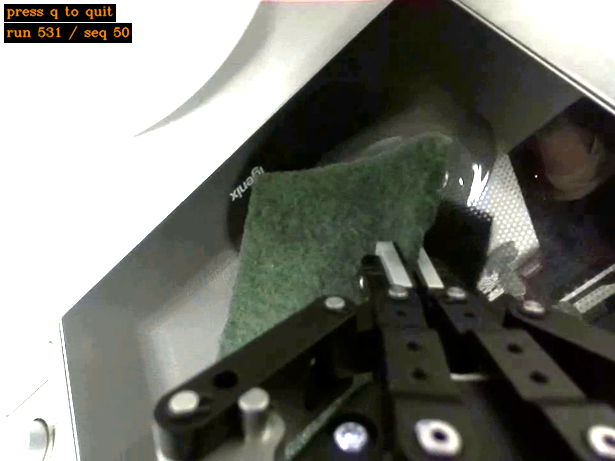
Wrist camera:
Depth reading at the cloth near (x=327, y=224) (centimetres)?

18.4

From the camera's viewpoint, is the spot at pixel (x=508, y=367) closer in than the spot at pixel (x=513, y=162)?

Yep.

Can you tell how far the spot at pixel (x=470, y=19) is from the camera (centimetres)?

20.9

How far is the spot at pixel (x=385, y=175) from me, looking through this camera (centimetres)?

17.4

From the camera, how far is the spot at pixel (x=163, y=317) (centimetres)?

25.8

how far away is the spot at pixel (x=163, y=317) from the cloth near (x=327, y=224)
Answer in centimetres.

13.1

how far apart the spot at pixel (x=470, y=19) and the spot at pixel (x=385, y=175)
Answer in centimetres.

9.7

